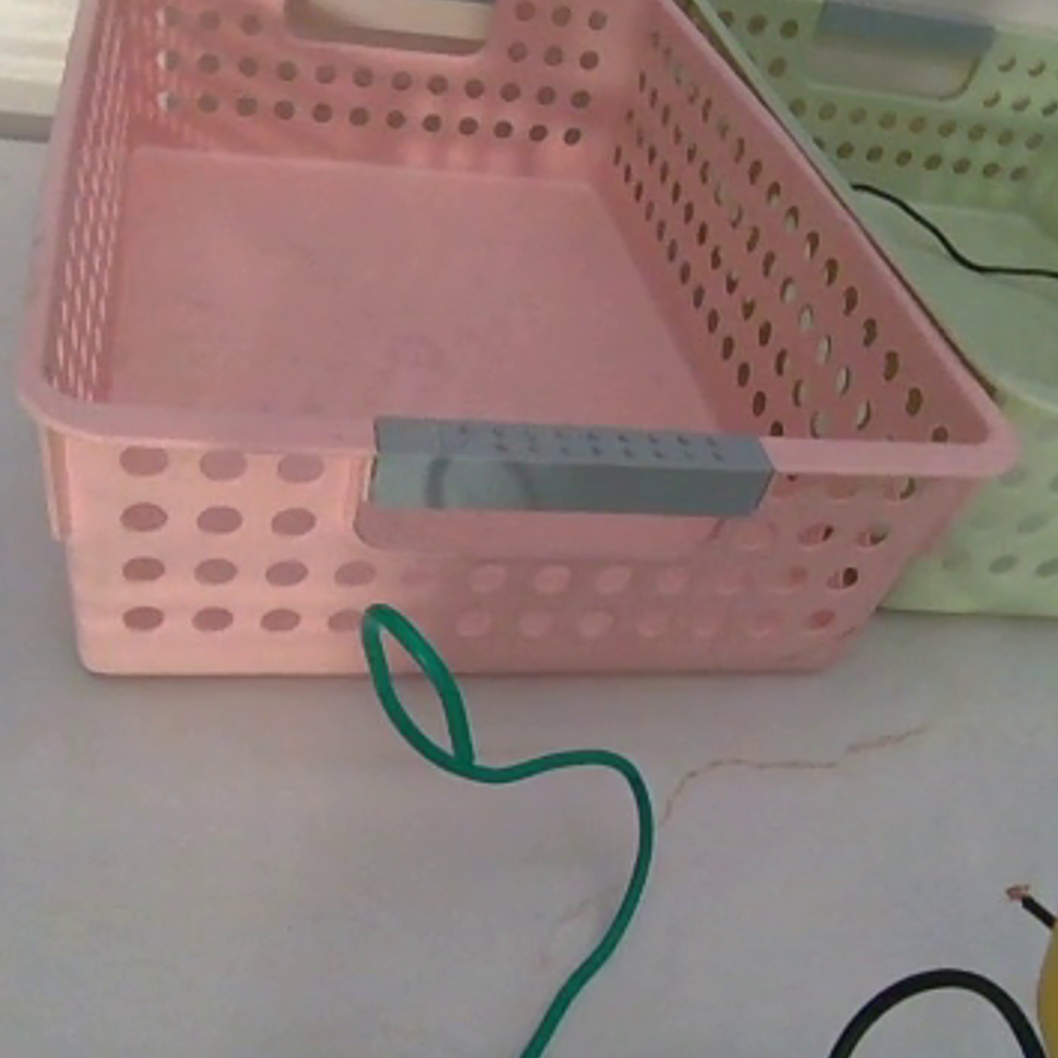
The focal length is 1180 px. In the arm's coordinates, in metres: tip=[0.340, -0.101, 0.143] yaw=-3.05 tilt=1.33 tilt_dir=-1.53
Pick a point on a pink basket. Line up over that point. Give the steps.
Pink basket: at (569, 467)
Where the gripper would land: below the image
Offset right in the image ≈ 0.029 m
Offset up in the image ≈ 0.128 m
Image right, in the arm's axes = (cos(yaw), sin(yaw)) = (cos(-3.05), sin(-3.05)) = (-0.996, -0.091)
Image up, in the arm's axes = (-sin(yaw), cos(yaw)) = (0.091, -0.996)
Move = offset right × image right + offset up × image up = 0.029 × (-0.996, -0.091) + 0.128 × (0.091, -0.996) = (-0.017, -0.130) m
New position = tip + move = (0.340, -0.101) + (-0.017, -0.130) = (0.323, -0.231) m
Distance to move = √((-0.017)² + (-0.130)²) = 0.131 m
Lined up before moving (within 0.02 m)? 0.131 ≥ 0.02, so no
